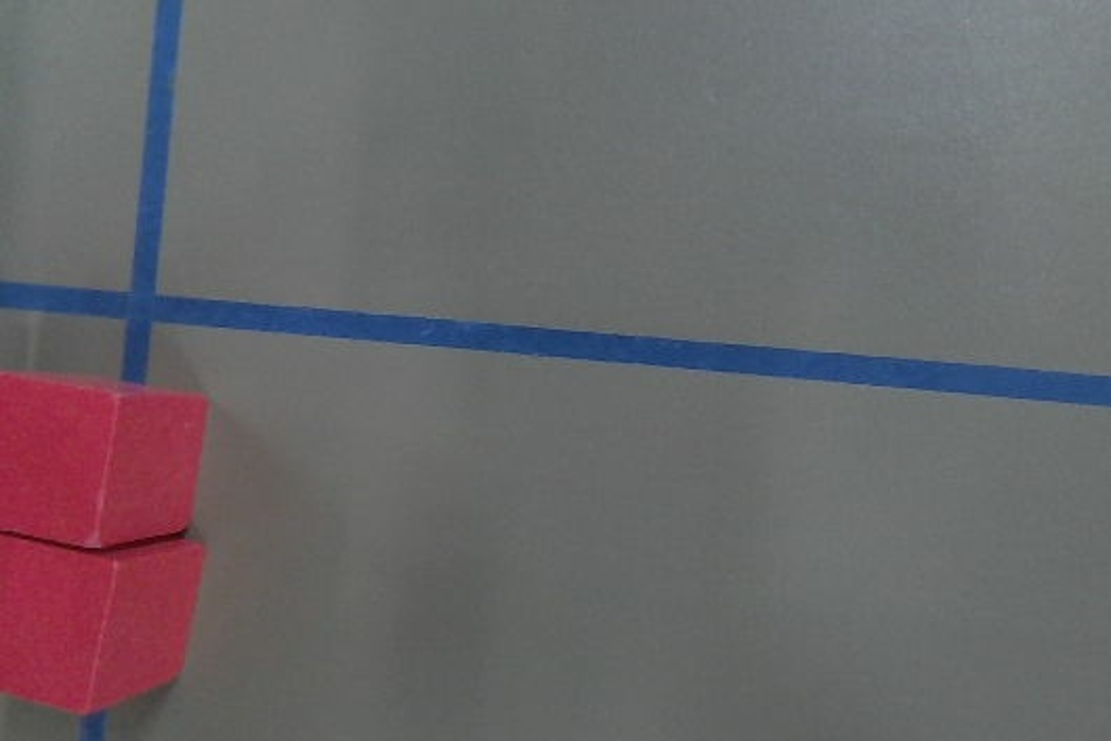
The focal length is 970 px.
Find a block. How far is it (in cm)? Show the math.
Position in the image: (99, 454)
Opposite edges: (86, 547), (105, 380)
Size in the image = √((105 - 86)² + (547 - 380)²) = 168 px
Physical size ≈ 5.3 cm
Distance = focal length · physical size / size in the image = 970 · 5.3 / 168 = 30.6 cm
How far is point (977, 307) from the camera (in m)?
0.325
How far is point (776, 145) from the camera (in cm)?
33.4
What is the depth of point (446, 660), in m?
0.341
